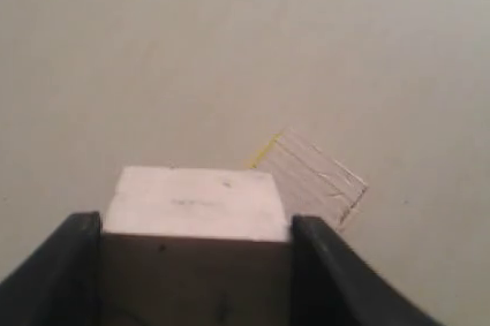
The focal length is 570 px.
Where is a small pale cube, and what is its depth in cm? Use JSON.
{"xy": [195, 257], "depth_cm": 9.8}
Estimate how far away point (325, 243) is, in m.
0.104
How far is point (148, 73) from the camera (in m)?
0.505
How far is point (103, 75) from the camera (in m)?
0.508
